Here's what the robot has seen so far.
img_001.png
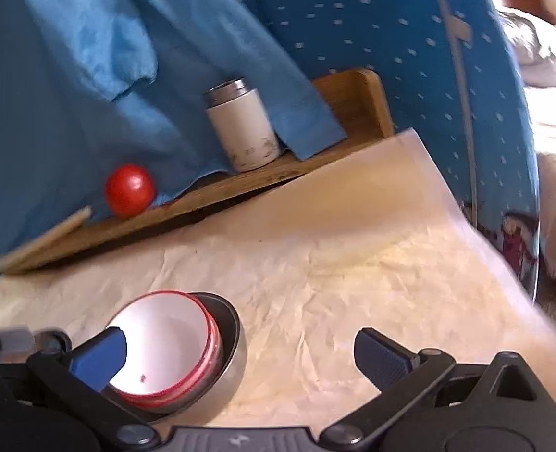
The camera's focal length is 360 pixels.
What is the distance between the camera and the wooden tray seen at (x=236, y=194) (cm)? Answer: 41.8 cm
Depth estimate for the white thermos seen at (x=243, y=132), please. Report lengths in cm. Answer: 41.2 cm
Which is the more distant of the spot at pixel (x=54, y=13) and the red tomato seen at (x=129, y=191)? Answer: The red tomato seen at (x=129, y=191)
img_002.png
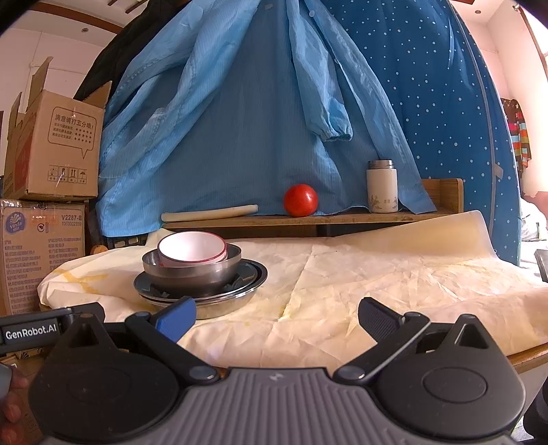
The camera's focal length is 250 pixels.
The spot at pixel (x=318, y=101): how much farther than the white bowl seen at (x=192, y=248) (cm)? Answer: 10.2 cm
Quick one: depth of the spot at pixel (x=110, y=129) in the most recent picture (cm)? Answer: 40.7 cm
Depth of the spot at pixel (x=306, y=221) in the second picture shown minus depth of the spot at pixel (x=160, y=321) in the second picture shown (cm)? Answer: 41.0 cm
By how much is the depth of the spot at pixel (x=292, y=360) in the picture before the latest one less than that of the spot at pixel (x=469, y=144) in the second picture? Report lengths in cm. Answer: 20.0 cm
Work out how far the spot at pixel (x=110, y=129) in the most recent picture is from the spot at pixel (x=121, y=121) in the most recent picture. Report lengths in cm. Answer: 3.0 cm
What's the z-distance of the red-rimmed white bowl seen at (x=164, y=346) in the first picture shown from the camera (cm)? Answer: 24.2 cm
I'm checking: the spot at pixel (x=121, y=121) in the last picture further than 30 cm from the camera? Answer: Yes
